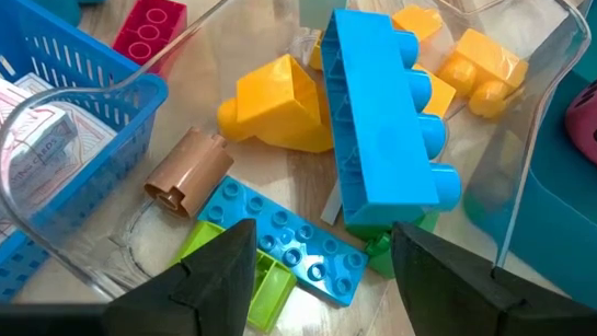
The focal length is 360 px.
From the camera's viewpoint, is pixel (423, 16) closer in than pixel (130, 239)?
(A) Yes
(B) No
B
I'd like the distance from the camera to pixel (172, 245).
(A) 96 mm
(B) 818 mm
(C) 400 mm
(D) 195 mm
D
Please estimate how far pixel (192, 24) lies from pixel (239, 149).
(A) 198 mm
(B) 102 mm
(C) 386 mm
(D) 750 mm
B
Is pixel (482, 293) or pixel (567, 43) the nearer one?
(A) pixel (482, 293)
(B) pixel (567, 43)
A
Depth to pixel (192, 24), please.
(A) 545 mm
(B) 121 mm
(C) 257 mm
C
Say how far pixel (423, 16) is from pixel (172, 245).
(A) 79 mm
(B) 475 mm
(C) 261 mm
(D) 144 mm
C
